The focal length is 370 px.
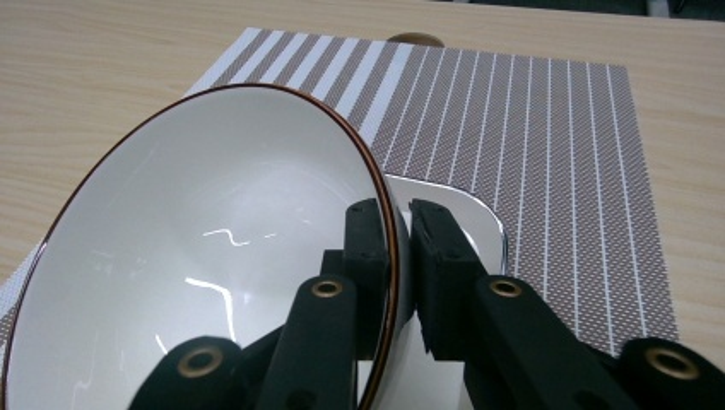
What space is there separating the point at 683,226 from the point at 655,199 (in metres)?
0.018

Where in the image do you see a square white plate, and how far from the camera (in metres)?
(465, 212), 0.177 metres

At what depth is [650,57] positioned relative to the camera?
26.5 cm

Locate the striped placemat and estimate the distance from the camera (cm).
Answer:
(554, 128), 22.6 cm

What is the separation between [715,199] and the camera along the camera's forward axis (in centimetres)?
18.8

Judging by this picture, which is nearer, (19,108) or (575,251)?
(575,251)

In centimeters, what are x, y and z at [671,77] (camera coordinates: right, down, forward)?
(20.9, -8.6, 25.0)

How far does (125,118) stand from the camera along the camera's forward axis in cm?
26.2

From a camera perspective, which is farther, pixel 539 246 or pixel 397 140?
pixel 397 140

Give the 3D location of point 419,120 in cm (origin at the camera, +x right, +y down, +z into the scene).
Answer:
(3.7, -5.4, 23.9)

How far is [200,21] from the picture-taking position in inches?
13.57

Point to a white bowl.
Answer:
(212, 257)

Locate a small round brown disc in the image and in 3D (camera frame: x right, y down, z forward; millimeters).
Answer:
(414,40), at (43, -133, 300)

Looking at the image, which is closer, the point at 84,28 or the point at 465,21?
the point at 465,21

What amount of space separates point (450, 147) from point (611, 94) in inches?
4.70

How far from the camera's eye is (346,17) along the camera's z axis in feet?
1.087

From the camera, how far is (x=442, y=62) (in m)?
0.277

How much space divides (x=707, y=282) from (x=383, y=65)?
0.742 ft

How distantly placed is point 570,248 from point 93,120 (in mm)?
314

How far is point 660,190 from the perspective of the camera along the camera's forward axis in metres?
0.193

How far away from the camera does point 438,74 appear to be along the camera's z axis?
10.56 inches
